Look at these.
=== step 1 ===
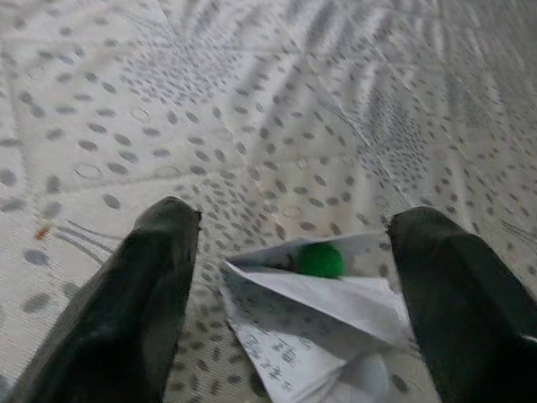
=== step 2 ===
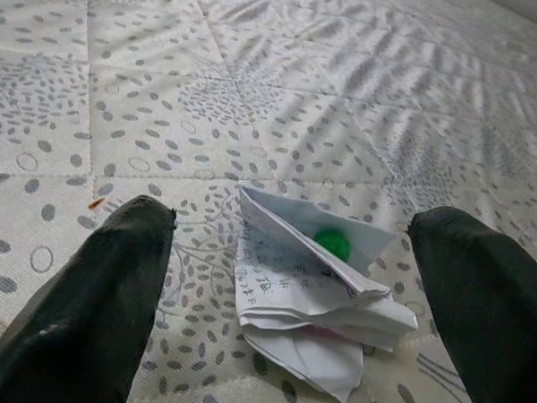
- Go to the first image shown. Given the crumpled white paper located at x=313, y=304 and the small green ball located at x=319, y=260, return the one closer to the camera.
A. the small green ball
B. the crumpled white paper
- B.
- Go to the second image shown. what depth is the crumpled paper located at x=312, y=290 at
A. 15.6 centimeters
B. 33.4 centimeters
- A.
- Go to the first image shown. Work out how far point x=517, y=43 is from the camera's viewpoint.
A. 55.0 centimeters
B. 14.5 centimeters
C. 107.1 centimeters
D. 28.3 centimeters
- A.
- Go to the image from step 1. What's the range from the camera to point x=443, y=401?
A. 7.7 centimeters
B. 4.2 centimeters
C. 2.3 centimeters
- A.
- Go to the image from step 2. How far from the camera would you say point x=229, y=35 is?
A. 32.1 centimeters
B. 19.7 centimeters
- A.
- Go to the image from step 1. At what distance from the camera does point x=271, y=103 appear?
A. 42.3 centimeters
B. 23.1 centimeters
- B.
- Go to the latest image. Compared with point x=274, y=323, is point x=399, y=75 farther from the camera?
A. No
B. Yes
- B.
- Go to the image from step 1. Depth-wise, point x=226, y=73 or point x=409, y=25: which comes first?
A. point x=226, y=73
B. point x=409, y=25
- A.
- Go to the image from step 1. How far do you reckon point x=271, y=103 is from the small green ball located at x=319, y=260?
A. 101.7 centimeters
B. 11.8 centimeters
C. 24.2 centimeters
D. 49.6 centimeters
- B.
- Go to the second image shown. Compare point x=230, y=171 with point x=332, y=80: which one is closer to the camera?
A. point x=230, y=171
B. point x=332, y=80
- A.
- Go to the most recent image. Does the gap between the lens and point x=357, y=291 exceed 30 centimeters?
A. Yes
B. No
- B.
